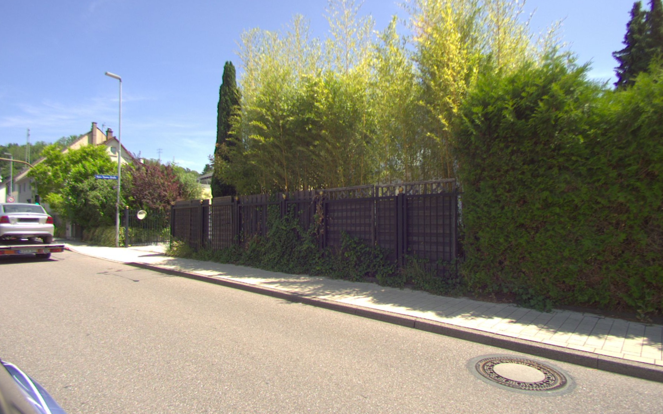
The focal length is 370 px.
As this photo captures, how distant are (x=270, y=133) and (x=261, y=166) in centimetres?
91

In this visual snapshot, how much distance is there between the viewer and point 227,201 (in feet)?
37.7

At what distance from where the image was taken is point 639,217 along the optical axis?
4705 millimetres

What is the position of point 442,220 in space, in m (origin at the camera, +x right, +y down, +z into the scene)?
(2.02, 0.25, 6.74)

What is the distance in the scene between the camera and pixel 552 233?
5332mm

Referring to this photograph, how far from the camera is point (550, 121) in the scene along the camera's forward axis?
203 inches

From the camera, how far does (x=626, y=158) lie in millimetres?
4827

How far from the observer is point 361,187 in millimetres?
8045

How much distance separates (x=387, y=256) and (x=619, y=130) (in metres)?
4.27

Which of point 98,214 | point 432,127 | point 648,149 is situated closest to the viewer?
point 648,149

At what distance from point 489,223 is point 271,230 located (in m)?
5.70

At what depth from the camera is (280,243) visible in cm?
951

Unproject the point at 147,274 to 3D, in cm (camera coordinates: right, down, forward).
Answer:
(-495, 177, 990)

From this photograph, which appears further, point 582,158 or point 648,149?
point 582,158

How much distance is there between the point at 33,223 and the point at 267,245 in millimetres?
8005

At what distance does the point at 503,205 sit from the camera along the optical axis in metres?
5.79

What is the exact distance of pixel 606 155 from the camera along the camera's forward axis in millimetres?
4910

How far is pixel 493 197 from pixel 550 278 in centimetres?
138

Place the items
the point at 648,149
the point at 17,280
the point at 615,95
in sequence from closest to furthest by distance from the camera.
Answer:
the point at 648,149, the point at 615,95, the point at 17,280

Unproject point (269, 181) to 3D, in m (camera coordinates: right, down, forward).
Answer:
(-1.75, -0.69, 10.36)

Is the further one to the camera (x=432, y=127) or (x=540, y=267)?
(x=432, y=127)

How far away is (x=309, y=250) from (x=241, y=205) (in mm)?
3161

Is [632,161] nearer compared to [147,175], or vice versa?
[632,161]
